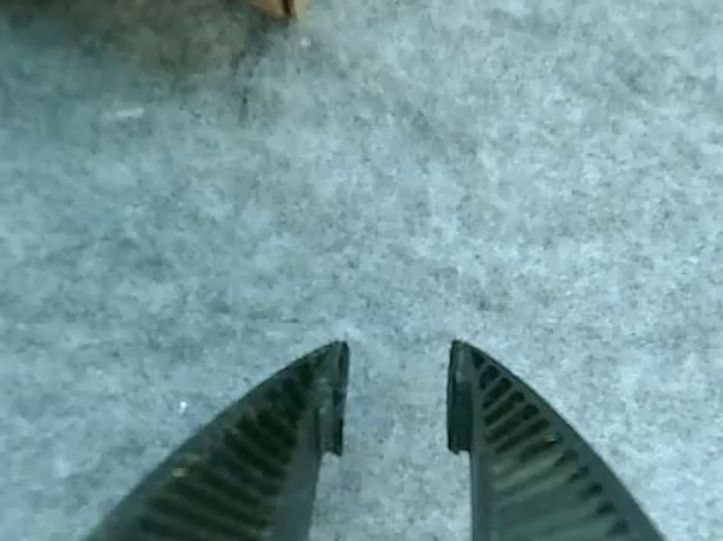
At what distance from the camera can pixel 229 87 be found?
13.6cm

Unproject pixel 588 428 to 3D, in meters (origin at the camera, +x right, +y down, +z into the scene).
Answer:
(0.046, 0.032, 0.137)

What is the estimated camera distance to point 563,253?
138 millimetres

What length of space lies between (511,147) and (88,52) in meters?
0.085

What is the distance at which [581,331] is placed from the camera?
138mm

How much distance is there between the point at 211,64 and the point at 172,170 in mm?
22

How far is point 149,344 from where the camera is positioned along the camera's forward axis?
13.2cm

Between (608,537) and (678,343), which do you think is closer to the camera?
(608,537)

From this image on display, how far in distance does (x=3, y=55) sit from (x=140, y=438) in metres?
0.076

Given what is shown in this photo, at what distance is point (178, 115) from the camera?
0.135 metres

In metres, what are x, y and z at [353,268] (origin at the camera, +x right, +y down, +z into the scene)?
(-0.001, 0.000, 0.135)

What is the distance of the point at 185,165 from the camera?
5.28 inches

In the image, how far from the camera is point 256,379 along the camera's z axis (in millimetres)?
133

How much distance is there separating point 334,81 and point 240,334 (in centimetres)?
5.3

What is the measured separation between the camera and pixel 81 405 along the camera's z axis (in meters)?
0.130

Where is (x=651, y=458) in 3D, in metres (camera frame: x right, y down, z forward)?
(0.059, 0.038, 0.138)

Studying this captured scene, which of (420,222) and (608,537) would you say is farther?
(420,222)

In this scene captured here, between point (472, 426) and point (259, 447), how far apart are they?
0.031 m

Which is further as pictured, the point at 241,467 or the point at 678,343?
the point at 678,343

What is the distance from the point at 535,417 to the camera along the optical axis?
0.102 metres
